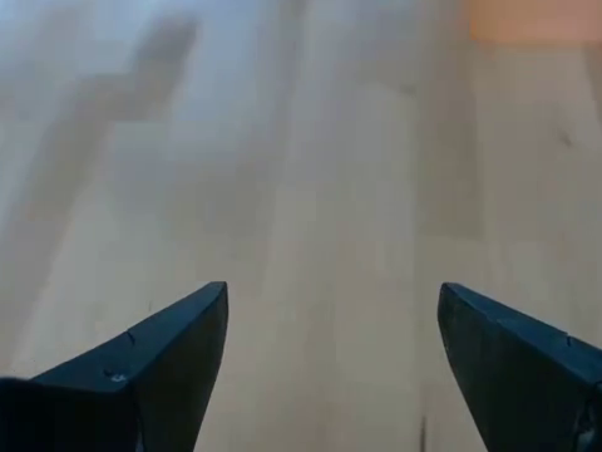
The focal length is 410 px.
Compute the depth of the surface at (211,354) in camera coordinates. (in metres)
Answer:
I'd say 0.092 metres.
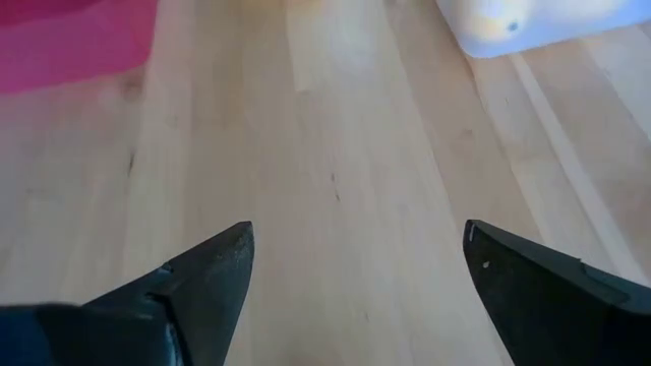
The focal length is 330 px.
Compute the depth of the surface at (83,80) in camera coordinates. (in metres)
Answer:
I'd say 0.325 metres.
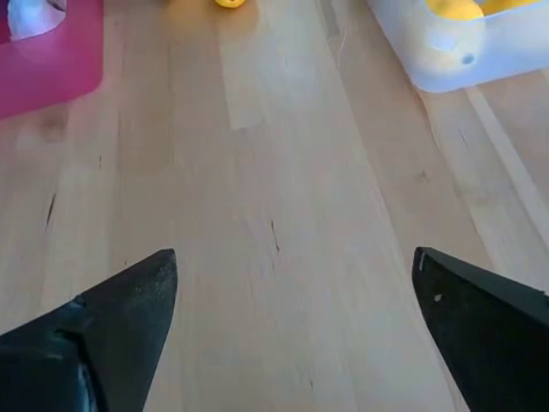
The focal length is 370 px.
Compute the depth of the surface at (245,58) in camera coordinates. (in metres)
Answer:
I'd say 0.324 metres.
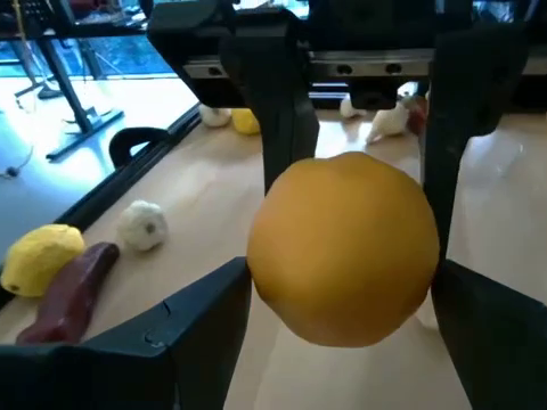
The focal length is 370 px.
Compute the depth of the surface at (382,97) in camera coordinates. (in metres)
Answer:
I'd say 0.175 metres.
